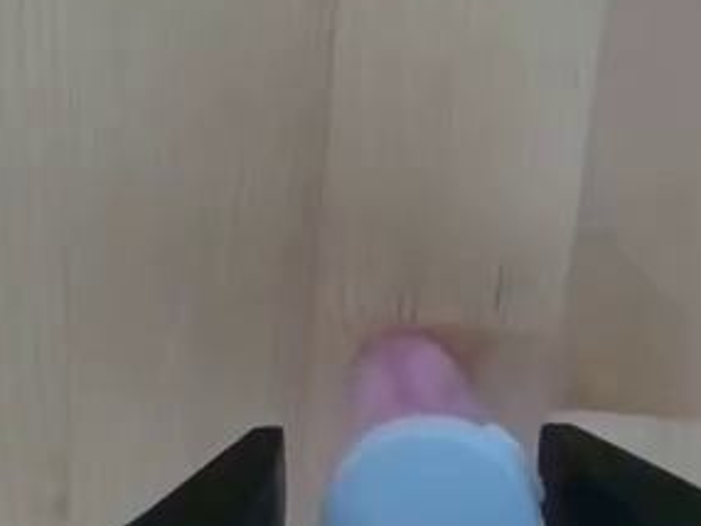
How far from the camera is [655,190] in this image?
0.495 feet

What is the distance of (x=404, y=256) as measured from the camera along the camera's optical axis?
0.503 feet

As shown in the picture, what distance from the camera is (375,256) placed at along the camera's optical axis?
0.153 metres

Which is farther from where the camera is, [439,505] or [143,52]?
[143,52]

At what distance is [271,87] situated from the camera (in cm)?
15.0

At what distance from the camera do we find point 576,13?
0.483 feet

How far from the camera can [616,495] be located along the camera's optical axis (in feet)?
0.273

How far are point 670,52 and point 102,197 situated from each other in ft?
0.354

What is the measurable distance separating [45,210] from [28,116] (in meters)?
0.017

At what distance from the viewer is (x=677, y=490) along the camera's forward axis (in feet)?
0.278

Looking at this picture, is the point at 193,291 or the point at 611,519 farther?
the point at 193,291

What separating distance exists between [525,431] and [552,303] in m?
0.026

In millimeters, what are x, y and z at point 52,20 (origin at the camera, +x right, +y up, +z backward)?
(-54, 44, -149)

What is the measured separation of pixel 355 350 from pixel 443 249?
1.02 inches

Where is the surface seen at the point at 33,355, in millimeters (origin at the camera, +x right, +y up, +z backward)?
(-63, -18, -157)

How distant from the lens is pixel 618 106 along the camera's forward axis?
0.489 feet

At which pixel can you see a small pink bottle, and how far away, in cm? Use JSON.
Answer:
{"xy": [416, 517], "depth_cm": 9.4}
